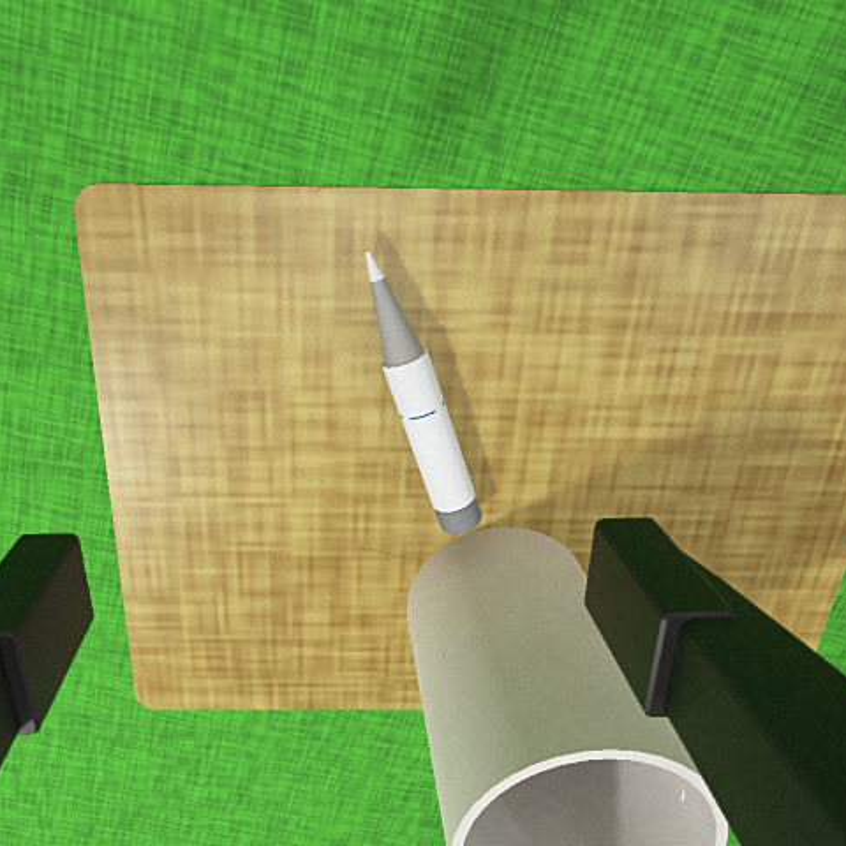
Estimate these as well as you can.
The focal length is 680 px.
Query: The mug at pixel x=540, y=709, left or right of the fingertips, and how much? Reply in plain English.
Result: Estimate: 5.6 cm to the right.
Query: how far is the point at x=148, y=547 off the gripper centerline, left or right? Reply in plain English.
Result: Approximately 7.3 cm to the left.
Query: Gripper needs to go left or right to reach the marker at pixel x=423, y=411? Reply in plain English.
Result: Should be right.
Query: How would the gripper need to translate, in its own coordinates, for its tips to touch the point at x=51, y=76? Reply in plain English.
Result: Approximately 8.5 cm to the left, 8.9 cm up and 12.9 cm forward.
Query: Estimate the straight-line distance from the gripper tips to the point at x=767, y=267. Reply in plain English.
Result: I estimate 19.8 cm.
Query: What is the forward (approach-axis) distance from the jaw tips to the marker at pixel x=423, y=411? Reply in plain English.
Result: Roughly 11.2 cm ahead of the tips.
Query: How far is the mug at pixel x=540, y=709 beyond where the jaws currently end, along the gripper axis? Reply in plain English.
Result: Still 3.8 cm.
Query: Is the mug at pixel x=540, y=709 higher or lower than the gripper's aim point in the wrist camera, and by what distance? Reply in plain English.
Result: Jog 7.1 cm down.
